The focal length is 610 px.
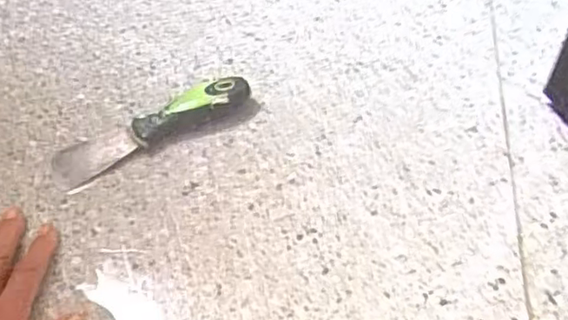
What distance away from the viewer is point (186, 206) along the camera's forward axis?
49.4 centimetres

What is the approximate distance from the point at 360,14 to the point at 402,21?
0.145ft

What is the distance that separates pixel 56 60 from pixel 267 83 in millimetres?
220

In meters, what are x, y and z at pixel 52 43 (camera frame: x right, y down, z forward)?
(-0.243, -0.122, 0.635)

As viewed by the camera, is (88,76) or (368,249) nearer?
(368,249)

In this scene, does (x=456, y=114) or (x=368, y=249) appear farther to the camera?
(x=456, y=114)

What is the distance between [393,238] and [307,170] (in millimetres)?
94

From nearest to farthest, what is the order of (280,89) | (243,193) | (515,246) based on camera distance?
(515,246), (243,193), (280,89)

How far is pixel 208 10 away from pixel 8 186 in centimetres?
27.8

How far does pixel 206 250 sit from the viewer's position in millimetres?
466

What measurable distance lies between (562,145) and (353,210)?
191mm

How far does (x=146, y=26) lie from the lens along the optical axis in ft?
2.095

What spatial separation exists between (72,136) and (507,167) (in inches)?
14.95

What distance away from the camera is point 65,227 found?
48.6 centimetres

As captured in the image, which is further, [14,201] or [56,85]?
[56,85]

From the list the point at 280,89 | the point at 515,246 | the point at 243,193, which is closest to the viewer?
the point at 515,246

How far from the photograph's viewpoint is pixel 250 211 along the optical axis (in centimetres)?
48.9

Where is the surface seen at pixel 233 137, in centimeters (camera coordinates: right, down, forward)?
(-4.5, -2.0, 53.5)

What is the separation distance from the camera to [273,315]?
432 mm

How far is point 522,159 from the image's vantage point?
50.6cm

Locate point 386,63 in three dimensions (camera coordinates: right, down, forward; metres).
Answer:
(0.100, -0.093, 0.587)

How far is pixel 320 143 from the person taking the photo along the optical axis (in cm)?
52.7

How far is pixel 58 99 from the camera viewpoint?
578mm
